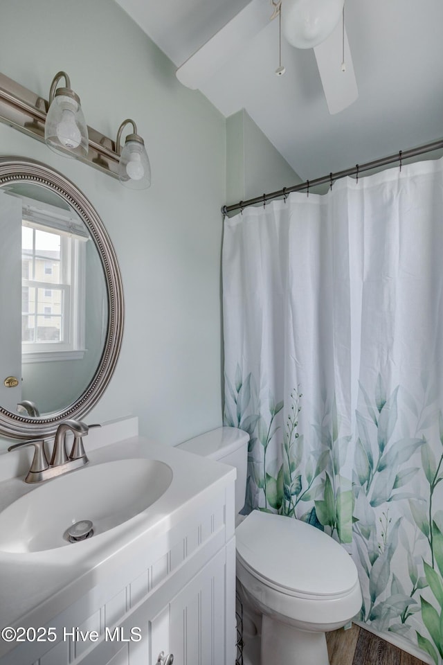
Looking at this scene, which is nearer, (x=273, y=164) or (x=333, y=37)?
(x=333, y=37)

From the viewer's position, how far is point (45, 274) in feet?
3.04

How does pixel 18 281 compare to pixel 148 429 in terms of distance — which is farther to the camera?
pixel 148 429

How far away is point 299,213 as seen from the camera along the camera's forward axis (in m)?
1.37

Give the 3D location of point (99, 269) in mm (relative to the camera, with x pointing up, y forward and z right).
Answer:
(219, 1055, -427)

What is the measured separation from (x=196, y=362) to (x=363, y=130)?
1.69m

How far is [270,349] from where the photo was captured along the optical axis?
1510 millimetres

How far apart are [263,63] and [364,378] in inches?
59.3

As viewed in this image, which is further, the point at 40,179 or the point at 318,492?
the point at 318,492

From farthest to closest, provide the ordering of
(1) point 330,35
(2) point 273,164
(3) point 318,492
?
1. (2) point 273,164
2. (3) point 318,492
3. (1) point 330,35

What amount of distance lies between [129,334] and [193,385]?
0.44 meters

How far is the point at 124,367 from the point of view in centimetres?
114

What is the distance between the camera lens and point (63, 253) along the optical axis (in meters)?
0.97

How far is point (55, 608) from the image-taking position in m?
0.46

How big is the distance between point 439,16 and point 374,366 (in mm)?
1410

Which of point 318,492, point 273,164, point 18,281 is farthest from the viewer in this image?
point 273,164

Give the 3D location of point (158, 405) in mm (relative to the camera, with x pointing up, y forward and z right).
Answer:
(-308, 1273, -264)

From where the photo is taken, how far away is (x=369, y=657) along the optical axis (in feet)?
3.90

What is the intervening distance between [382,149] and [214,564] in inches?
93.7

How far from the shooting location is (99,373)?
1041 millimetres

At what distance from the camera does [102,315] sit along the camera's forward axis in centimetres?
107

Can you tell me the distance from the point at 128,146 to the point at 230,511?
121 centimetres

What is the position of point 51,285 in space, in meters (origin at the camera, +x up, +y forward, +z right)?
(0.15, 0.95, -0.53)
